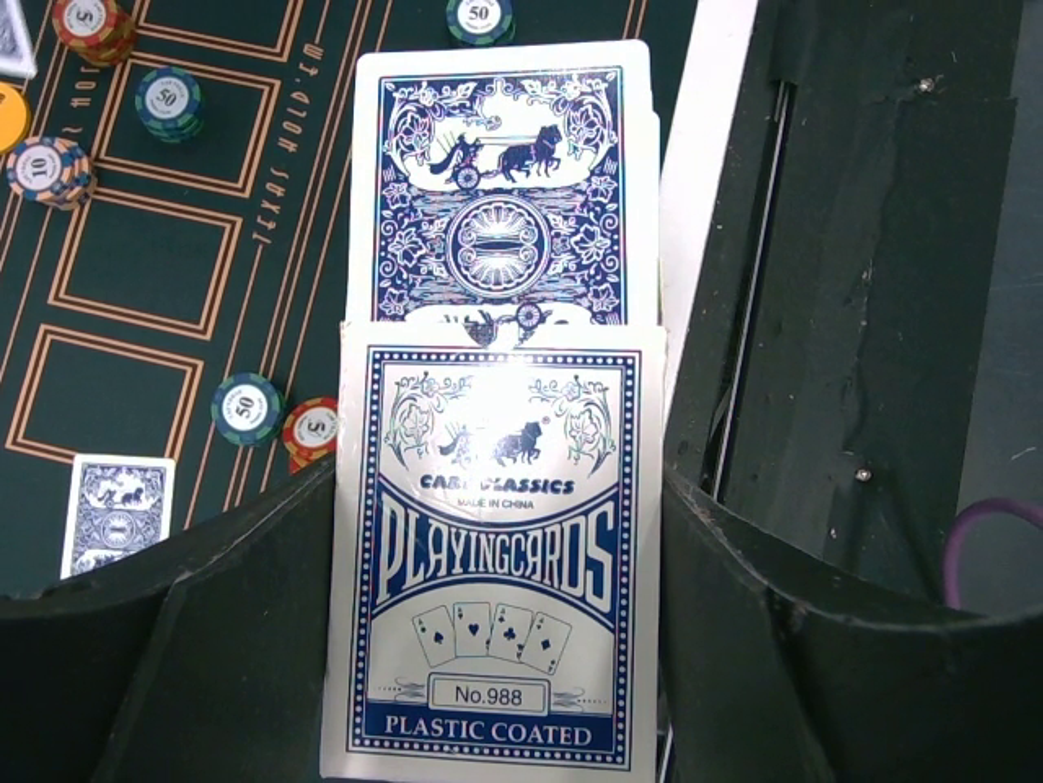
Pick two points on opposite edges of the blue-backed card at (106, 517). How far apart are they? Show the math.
Actual span: about 6.3 cm
Edges: (68, 515), (168, 522)
Apparent span = sqrt((168 - 68)^2 + (522 - 515)^2) = 100 px
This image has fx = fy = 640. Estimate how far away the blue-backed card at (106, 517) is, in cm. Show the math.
Distance from the camera = focal length * actual span / apparent span = 640 * 6.3 / 100 = 40.3 cm
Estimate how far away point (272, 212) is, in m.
0.40
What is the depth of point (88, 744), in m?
0.06
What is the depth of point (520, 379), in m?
0.13
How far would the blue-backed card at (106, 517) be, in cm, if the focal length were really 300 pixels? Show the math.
Distance from the camera = focal length * actual span / apparent span = 300 * 6.3 / 100 = 18.9 cm
